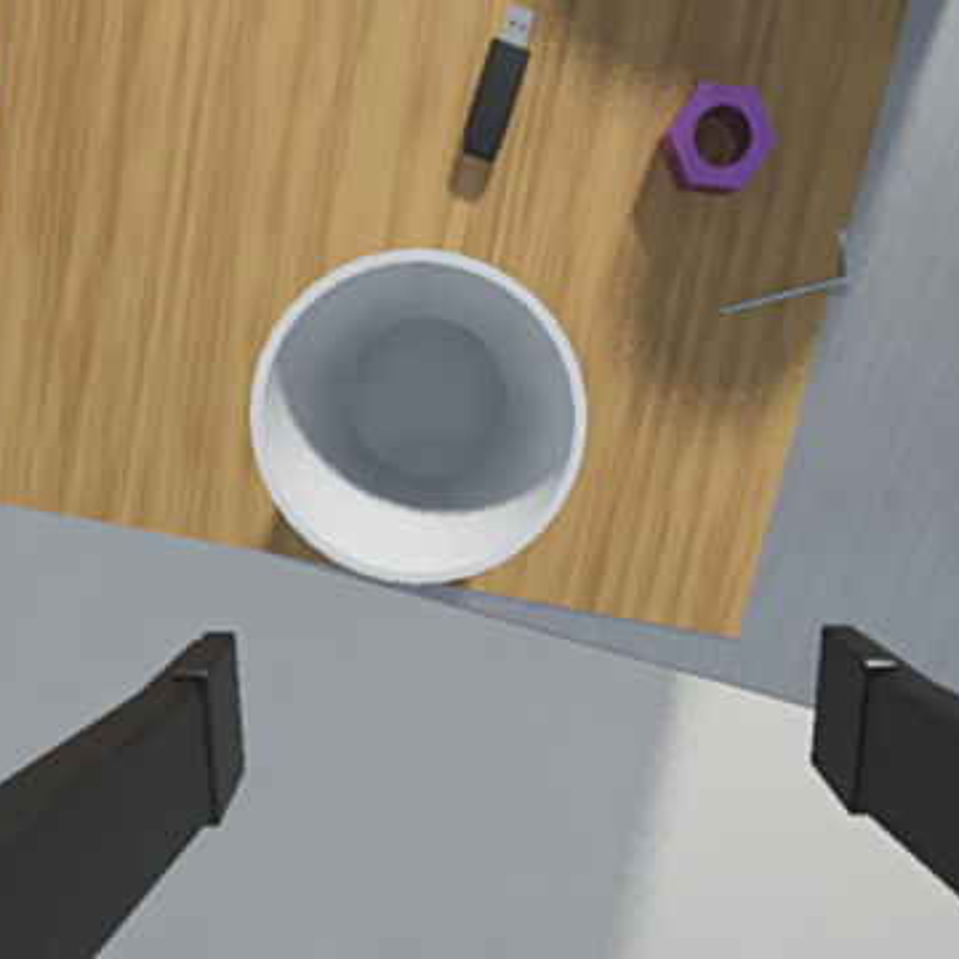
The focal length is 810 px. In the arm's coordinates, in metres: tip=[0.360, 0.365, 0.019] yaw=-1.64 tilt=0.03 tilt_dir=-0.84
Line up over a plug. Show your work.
Plug: at (499, 89)
Where the gripper would land: (494, 538)
Error right in the image: about 0.005 m
Error up in the image: about 0.141 m
Image right, in the arm's axes = (cos(yaw), sin(yaw)) = (cos(-1.64), sin(-1.64)) = (-0.069, -0.998)
Image up, in the arm's axes = (-sin(yaw), cos(yaw)) = (0.998, -0.069)
Move = error right * image right + error up * image up = 0.005 * (-0.069, -0.998) + 0.141 * (0.998, -0.069) = (0.140, -0.015) m
Goal = tip + move = (0.360, 0.365) + (0.140, -0.015) = (0.500, 0.350) m
Length of the move = sqrt(0.140^2 + (-0.015)^2) = 0.141 m
Lined up already (within 0.02 m)? 0.141 >= 0.02, so no
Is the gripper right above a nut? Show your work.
Nut: at (744, 134)
Where the gripper would land: (494, 538)
Error right in the image: about 0.090 m
Error up in the image: about 0.127 m
Image right, in the arm's axes = (cos(yaw), sin(yaw)) = (cos(-1.64), sin(-1.64)) = (-0.069, -0.998)
Image up, in the arm's axes = (-sin(yaw), cos(yaw)) = (0.998, -0.069)
Move = error right * image right + error up * image up = 0.090 * (-0.069, -0.998) + 0.127 * (0.998, -0.069) = (0.121, -0.099) m
Goal = tip + move = (0.360, 0.365) + (0.121, -0.099) = (0.481, 0.266) m
Length of the move = sqrt(0.121^2 + (-0.099)^2) = 0.156 m
Lined up (within 0.02 m)? 0.156 >= 0.02, so no
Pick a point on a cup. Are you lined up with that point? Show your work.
Cup: at (419, 416)
Where the gripper would land: (494, 538)
Error right in the image: about -0.024 m
Error up in the image: about 0.029 m
Image right, in the arm's axes = (cos(yaw), sin(yaw)) = (cos(-1.64), sin(-1.64)) = (-0.069, -0.998)
Image up, in the arm's axes = (-sin(yaw), cos(yaw)) = (0.998, -0.069)
Move = error right * image right + error up * image up = -0.024 * (-0.069, -0.998) + 0.029 * (0.998, -0.069) = (0.031, 0.022) m
Goal = tip + move = (0.360, 0.365) + (0.031, 0.022) = (0.391, 0.387) m
Length of the move = sqrt(0.031^2 + 0.022^2) = 0.038 m
Lined up (within 0.02 m)? 0.038 >= 0.02, so no
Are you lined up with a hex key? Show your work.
Hex key: at (803, 289)
Where the gripper would land: (494, 538)
Error right in the image: about 0.118 m
Error up in the image: about 0.075 m
Image right, in the arm's axes = (cos(yaw), sin(yaw)) = (cos(-1.64), sin(-1.64)) = (-0.069, -0.998)
Image up, in the arm's axes = (-sin(yaw), cos(yaw)) = (0.998, -0.069)
Move = error right * image right + error up * image up = 0.118 * (-0.069, -0.998) + 0.075 * (0.998, -0.069) = (0.067, -0.123) m
Goal = tip + move = (0.360, 0.365) + (0.067, -0.123) = (0.427, 0.242) m
Length of the move = sqrt(0.067^2 + (-0.123)^2) = 0.140 m
Lined up (within 0.02 m)? 0.140 >= 0.02, so no
